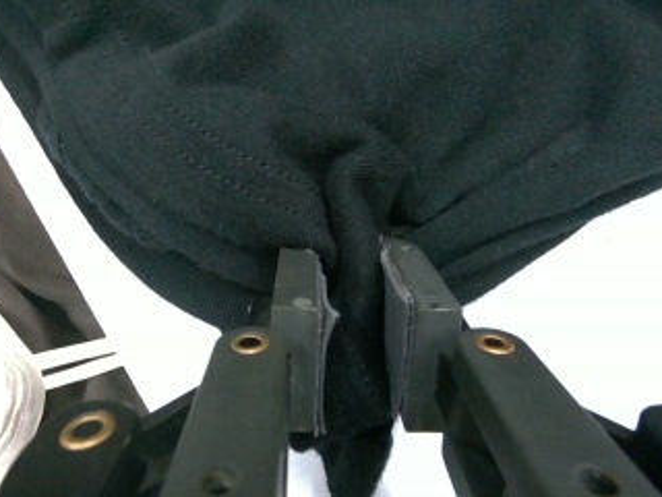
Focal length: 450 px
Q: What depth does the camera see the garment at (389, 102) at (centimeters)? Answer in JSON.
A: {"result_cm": 12.4}
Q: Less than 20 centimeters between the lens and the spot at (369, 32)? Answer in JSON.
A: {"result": true}
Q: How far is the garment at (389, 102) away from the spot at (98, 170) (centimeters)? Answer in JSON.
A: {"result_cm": 7.8}
